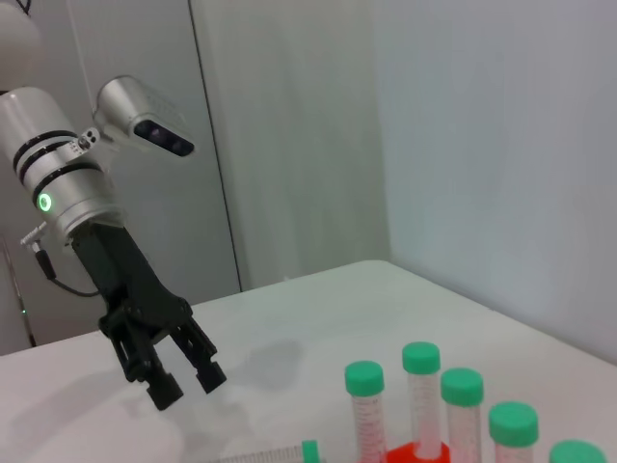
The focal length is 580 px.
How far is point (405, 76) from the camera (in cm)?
76.7
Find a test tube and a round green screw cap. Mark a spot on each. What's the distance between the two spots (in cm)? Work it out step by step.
Test tube: at (420, 356), depth ~ 32.8 cm
Round green screw cap: at (362, 375), depth ~ 31.4 cm
Gap in the image plane ~ 3.4 cm
Depth gap = 32.8 - 31.4 = 1.4 cm
Straight-line distance = sqrt(gap in the image plane**2 + depth gap**2) = sqrt(3.4**2 + 1.4**2) = 3.7 cm
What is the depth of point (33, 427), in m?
0.535
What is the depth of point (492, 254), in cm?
68.8
